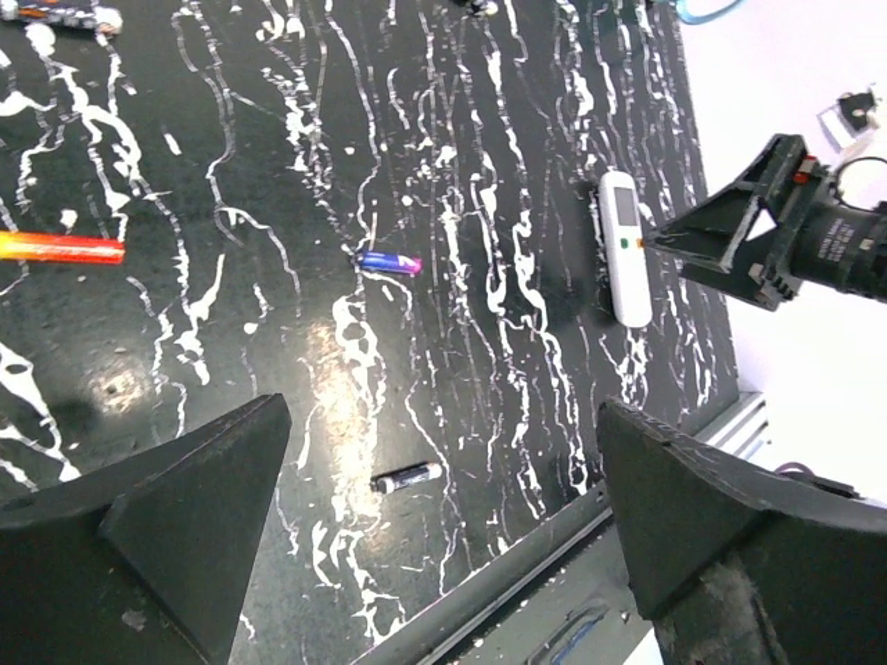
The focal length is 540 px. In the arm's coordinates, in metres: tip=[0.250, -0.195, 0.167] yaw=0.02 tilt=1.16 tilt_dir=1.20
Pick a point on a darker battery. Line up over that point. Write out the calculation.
Darker battery: at (408, 478)
Where the gripper would land: (225, 408)
Error right in the picture ≈ 0.110 m
Error up in the picture ≈ -0.040 m
Picture right, in the arm's axes = (cos(yaw), sin(yaw)) = (cos(0.02), sin(0.02)) = (1.000, 0.020)
Picture up, in the arm's axes = (-sin(yaw), cos(yaw)) = (-0.020, 1.000)
Move = error right · picture right + error up · picture up = 0.110 · (1.000, 0.020) + (-0.040) · (-0.020, 1.000) = (0.111, -0.038) m
New position = tip + move = (0.250, -0.195) + (0.111, -0.038) = (0.361, -0.233) m
Distance to move = √(0.111² + (-0.038)²) = 0.117 m
Lined up before moving (within 0.02 m)? 0.117 ≥ 0.02, so no
